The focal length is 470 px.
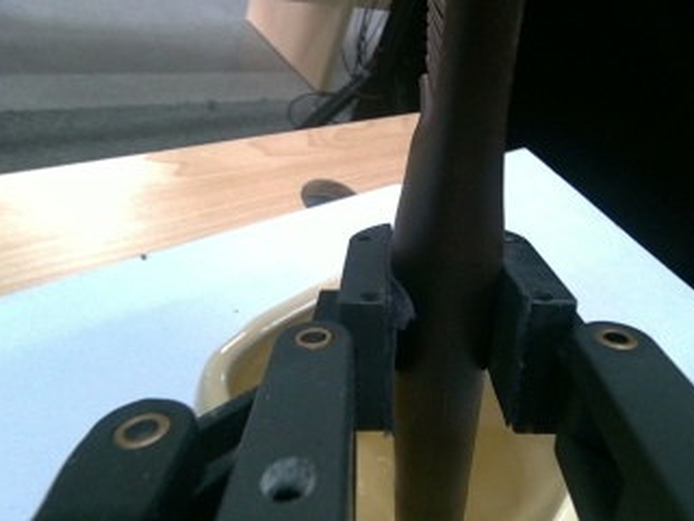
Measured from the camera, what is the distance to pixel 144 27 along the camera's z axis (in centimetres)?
180.5

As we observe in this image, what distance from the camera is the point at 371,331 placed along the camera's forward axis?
0.262 feet

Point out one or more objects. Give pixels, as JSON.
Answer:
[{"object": "cup", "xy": [252, 352]}]

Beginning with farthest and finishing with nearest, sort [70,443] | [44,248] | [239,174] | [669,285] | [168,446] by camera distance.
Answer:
[669,285] > [239,174] > [44,248] > [70,443] > [168,446]

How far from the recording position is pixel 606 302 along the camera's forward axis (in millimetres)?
354

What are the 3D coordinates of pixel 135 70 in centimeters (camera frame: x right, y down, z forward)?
(-69.2, -62.6, 160.8)

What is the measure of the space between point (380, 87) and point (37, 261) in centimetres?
134.7

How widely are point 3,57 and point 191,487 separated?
1.796m

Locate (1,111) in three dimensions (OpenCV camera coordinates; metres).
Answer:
(-0.898, -0.388, 1.301)

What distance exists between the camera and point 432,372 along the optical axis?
92 mm

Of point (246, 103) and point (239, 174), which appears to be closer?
point (239, 174)

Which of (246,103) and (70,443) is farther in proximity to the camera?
(246,103)

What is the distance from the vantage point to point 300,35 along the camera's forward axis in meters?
1.897

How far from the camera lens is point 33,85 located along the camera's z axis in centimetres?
140.6

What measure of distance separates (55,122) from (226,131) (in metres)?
0.456

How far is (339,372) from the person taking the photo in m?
0.066

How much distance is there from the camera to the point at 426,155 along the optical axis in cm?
8.1
